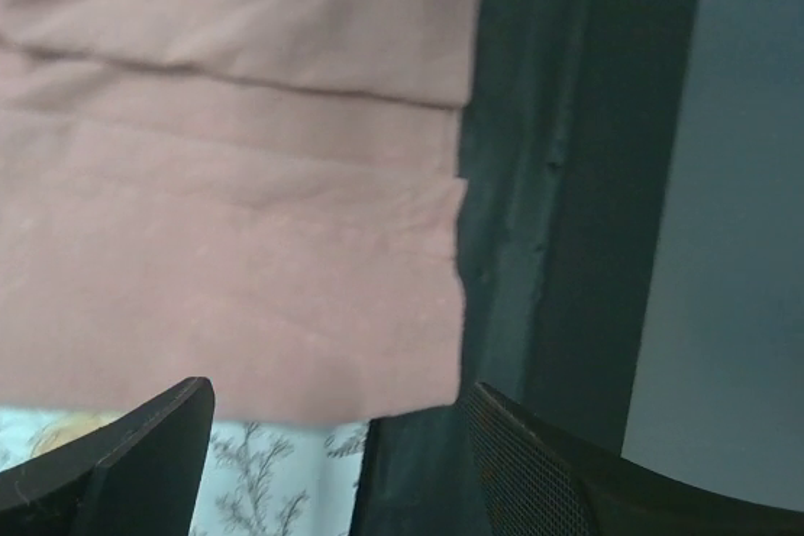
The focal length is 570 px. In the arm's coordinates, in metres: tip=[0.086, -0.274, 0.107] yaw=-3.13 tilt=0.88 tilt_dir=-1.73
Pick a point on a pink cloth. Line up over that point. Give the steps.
Pink cloth: at (112, 231)
Spot straight below the gripper: (295, 364)
Offset right in the image ≈ -0.072 m
Offset up in the image ≈ 0.054 m
Image right, in the arm's axes = (cos(yaw), sin(yaw)) = (cos(-3.13), sin(-3.13)) = (-1.000, -0.012)
Image up, in the arm's axes = (-sin(yaw), cos(yaw)) = (0.012, -1.000)
Move = offset right · image right + offset up · image up = -0.072 · (-1.000, -0.012) + 0.054 · (0.012, -1.000) = (0.073, -0.053) m
Target = tip + move = (0.086, -0.274) + (0.073, -0.053) = (0.159, -0.327) m
Distance to move = √(0.073² + (-0.053)²) = 0.090 m
Lined up to begin with (within 0.02 m)? 0.090 ≥ 0.02, so no
